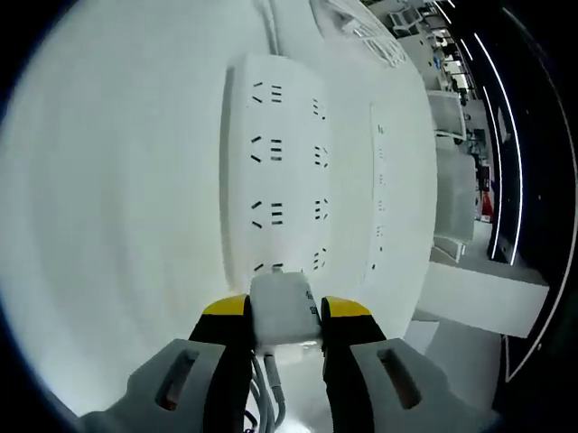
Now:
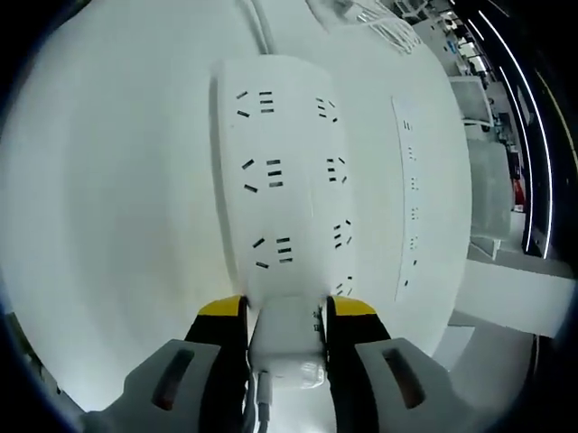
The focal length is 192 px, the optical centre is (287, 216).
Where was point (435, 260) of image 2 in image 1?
[400, 251]
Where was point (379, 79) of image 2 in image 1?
[362, 87]
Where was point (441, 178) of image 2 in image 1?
[407, 178]
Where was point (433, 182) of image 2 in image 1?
[400, 181]
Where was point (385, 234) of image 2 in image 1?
[355, 219]
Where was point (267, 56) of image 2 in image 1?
[278, 56]
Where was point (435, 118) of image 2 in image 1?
[408, 125]
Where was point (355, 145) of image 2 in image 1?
[335, 141]
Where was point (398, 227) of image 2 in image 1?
[367, 215]
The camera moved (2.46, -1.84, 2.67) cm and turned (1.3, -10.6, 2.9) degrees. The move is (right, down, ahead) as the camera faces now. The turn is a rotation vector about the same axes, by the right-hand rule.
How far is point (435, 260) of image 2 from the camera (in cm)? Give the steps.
Match in image 1: (400, 251)
Lens distortion: too large to triangulate
Estimated depth ≈ 33.4 cm
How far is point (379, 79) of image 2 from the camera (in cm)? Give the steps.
Match in image 1: (362, 87)
Lens distortion: too large to triangulate
Estimated depth ≈ 20.2 cm
